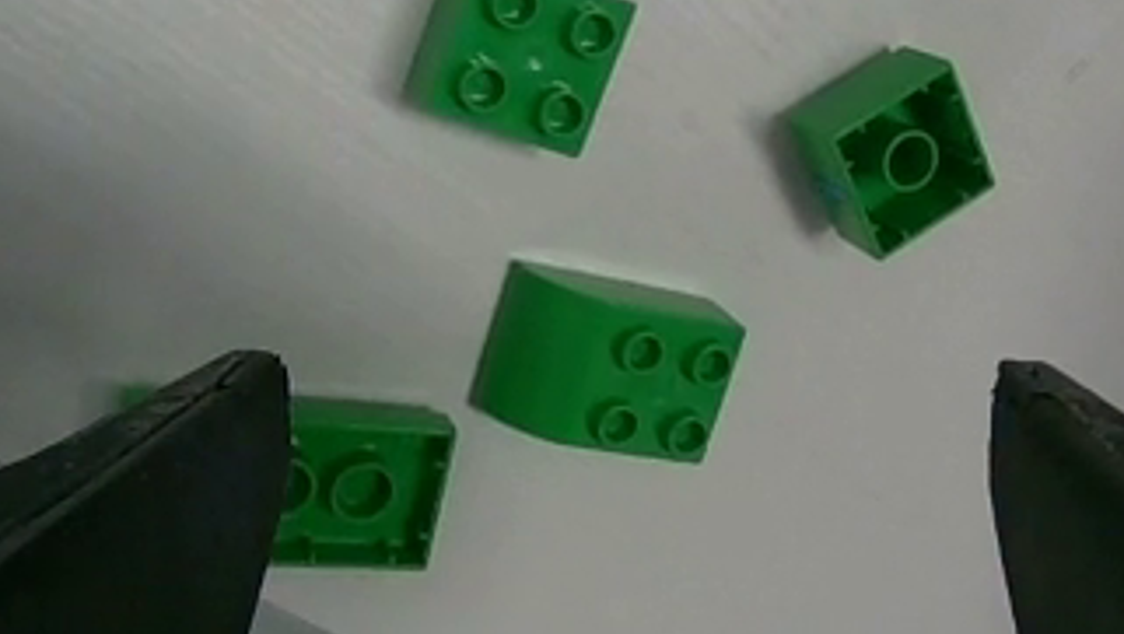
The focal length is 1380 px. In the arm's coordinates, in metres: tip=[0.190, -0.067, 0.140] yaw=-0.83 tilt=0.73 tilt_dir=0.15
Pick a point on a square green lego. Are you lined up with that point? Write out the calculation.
Square green lego: at (516, 54)
Going straight down, the gripper lands at: (355, 139)
Error right in the picture ≈ 0.027 m
Error up in the picture ≈ 0.017 m
Picture right, in the arm's axes = (cos(yaw), sin(yaw)) = (cos(-0.83), sin(-0.83)) = (0.675, -0.738)
Picture up, in the arm's axes = (-sin(yaw), cos(yaw)) = (0.738, 0.675)
Move = error right × picture right + error up × picture up = 0.027 × (0.675, -0.738) + 0.017 × (0.738, 0.675) = (0.031, -0.008) m
Goal = tip + move = (0.190, -0.067) + (0.031, -0.008) = (0.221, -0.075) m
Distance to move = √(0.031² + (-0.008)²) = 0.032 m
Lined up (within 0.02 m)? 0.032 ≥ 0.02, so no
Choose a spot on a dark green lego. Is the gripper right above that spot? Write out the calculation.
Dark green lego: at (593, 362)
Going straight down, the gripper lands at: (355, 139)
Error right in the picture ≈ 0.041 m
Error up in the picture ≈ -0.046 m
Picture right, in the arm's axes = (cos(yaw), sin(yaw)) = (cos(-0.83), sin(-0.83)) = (0.675, -0.738)
Picture up, in the arm's axes = (-sin(yaw), cos(yaw)) = (0.738, 0.675)
Move = error right × picture right + error up × picture up = 0.041 × (0.675, -0.738) + (-0.046) × (0.738, 0.675) = (-0.006, -0.061) m
Goal = tip + move = (0.190, -0.067) + (-0.006, -0.061) = (0.184, -0.128) m
Distance to move = √((-0.006)² + (-0.061)²) = 0.061 m
Lined up (within 0.02 m)? 0.061 ≥ 0.02, so no
